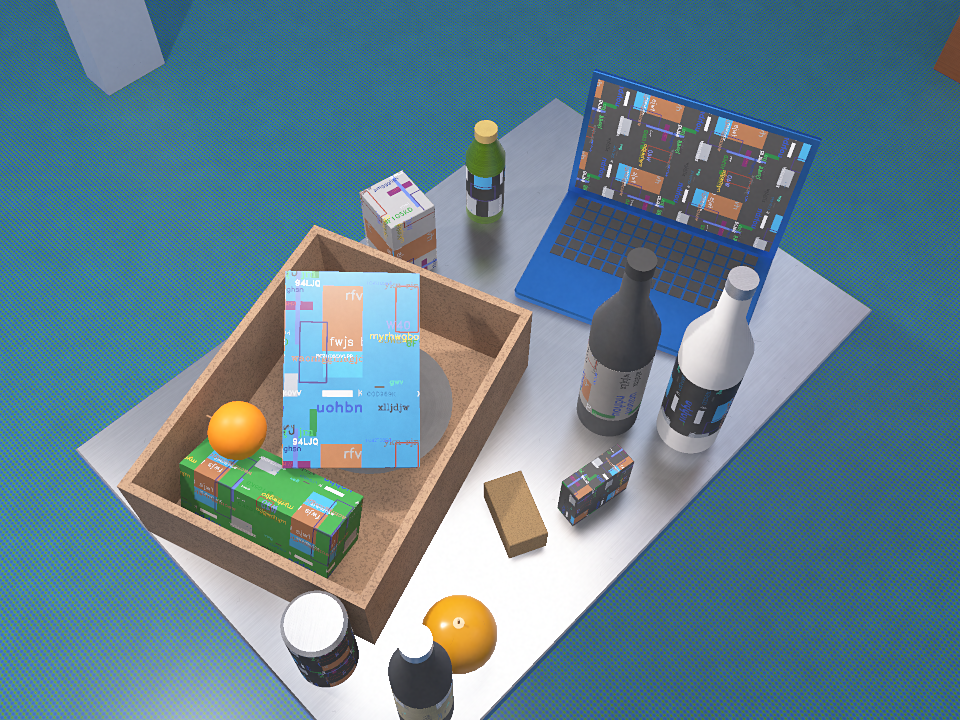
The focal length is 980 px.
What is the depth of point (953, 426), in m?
2.170
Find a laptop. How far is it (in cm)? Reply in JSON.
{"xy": [666, 203], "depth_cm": 135.9}
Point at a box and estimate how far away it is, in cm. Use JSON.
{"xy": [273, 505], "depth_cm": 105.6}
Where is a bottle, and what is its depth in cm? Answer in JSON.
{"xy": [485, 175], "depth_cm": 130.7}
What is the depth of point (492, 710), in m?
1.042
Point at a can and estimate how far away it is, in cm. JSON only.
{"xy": [320, 638], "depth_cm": 95.0}
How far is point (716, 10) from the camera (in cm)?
292.1
